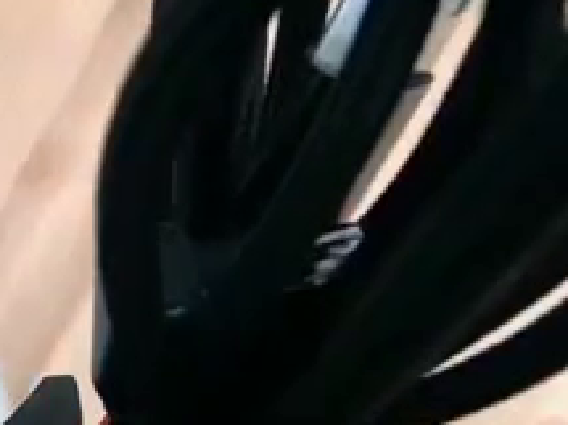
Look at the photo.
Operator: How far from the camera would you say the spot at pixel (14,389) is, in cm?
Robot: 32.0 cm
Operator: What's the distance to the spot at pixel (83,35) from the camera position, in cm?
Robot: 36.2 cm
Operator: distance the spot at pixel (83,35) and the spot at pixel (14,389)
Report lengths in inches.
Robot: 6.0 in
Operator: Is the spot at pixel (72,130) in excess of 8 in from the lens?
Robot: Yes
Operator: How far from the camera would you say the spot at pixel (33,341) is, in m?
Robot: 0.326 m
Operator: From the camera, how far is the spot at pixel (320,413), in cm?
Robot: 7.4 cm
